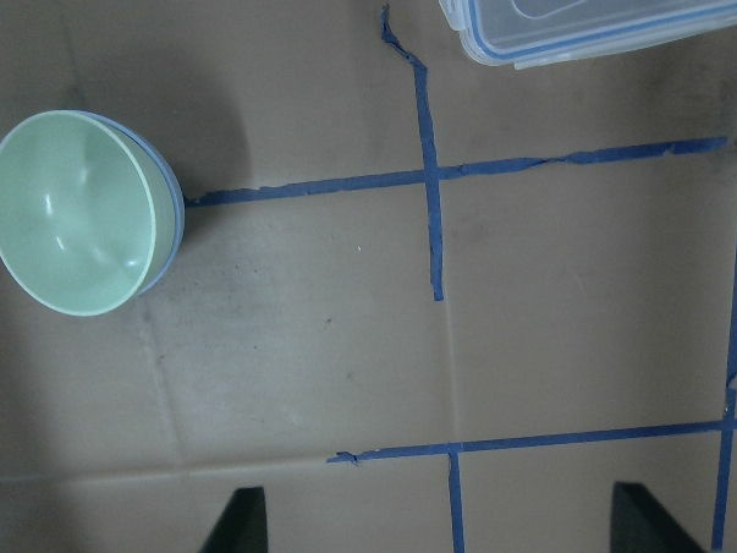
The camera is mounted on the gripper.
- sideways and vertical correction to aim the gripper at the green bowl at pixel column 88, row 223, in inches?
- 9.8 inches to the left, 3.4 inches up
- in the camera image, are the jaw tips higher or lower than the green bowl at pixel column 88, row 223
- lower
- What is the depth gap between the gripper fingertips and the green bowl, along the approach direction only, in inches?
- 11.3 inches
